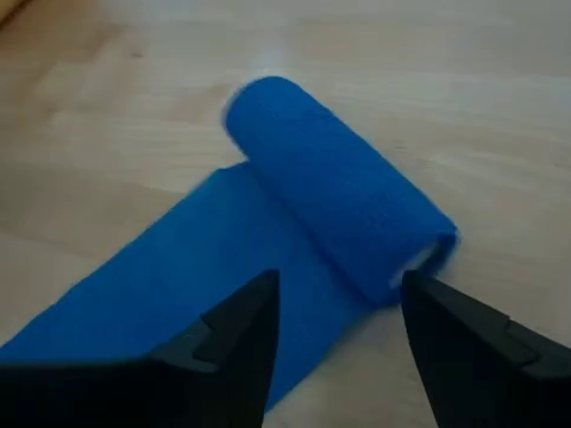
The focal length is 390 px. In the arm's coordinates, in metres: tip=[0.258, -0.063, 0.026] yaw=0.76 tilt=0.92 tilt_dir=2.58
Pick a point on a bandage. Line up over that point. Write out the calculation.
Bandage: at (339, 226)
Spot straight below the gripper: (365, 312)
Error right in the image ≈ -0.002 m
Error up in the image ≈ 0.021 m
Image right, in the arm's axes = (cos(yaw), sin(yaw)) = (cos(0.76), sin(0.76)) = (0.725, 0.689)
Image up, in the arm's axes = (-sin(yaw), cos(yaw)) = (-0.689, 0.725)
Move = error right · image right + error up · image up = -0.002 · (0.725, 0.689) + 0.021 · (-0.689, 0.725) = (-0.016, 0.014) m
Target = tip + move = (0.258, -0.063) + (-0.016, 0.014) = (0.242, -0.049) m
Distance to move = √((-0.016)² + 0.014²) = 0.021 m
Lined up to begin with (within 0.02 m)? 0.021 ≥ 0.02, so no
